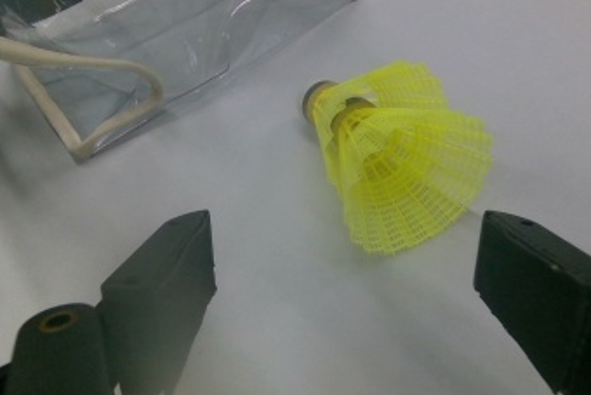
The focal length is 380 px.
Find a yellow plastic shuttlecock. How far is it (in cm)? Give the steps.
Pixel: (404, 148)
Edge pixels: (376, 70), (438, 233)
Span in pixels = √((438 − 376)² + (233 − 70)²) = 174 px
Actual span ≈ 7.7 cm
Depth = focal length × actual span ÷ span in pixels = 380 × 7.7 ÷ 174 = 16.8 cm
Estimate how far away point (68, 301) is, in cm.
18.3
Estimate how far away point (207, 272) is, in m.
0.095
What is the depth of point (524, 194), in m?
0.172
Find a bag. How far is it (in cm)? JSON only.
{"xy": [92, 60], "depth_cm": 19.8}
